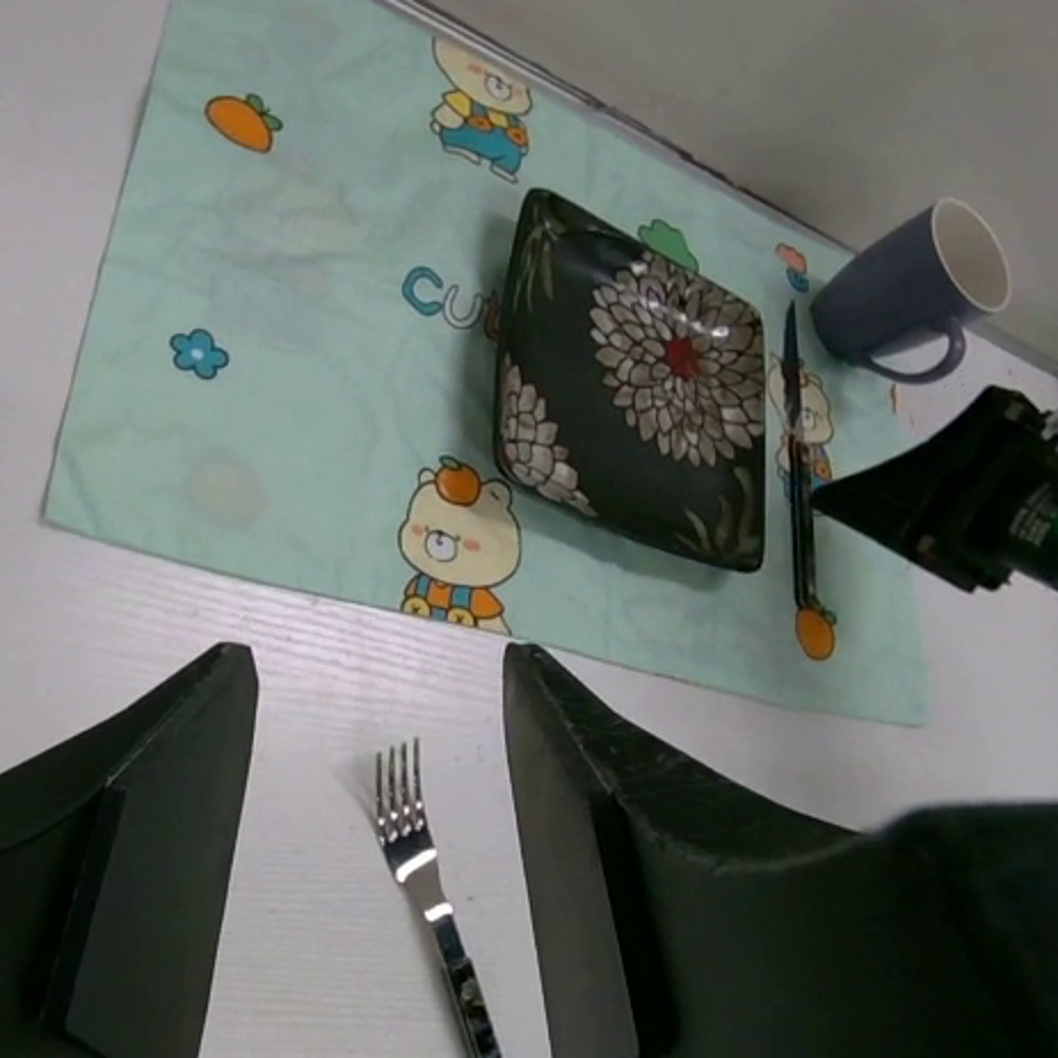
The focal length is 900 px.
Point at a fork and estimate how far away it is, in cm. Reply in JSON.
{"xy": [405, 835], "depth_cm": 39.4}
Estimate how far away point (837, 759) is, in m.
0.541
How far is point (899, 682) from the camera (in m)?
0.587
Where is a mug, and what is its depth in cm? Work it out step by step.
Position in the image: (933, 275)
Edge pixels: (869, 249), (965, 344)
Apparent span = √((965 - 869)² + (344 - 249)²) = 135 px
True span ≈ 8.9 cm
Distance from the camera = focal length × true span / apparent span = 900 × 8.9 / 135 = 59.3 cm
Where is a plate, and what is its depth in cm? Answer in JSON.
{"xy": [634, 378], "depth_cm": 52.9}
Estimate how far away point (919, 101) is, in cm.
59.3
